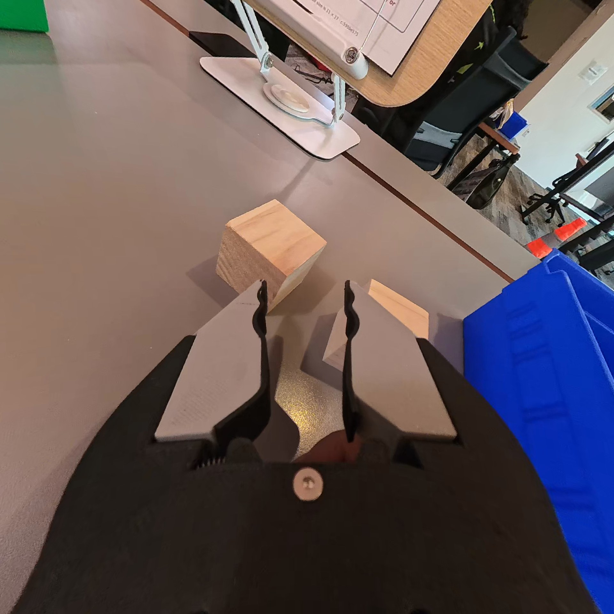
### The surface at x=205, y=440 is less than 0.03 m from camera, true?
No

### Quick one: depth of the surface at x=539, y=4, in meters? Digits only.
4.486

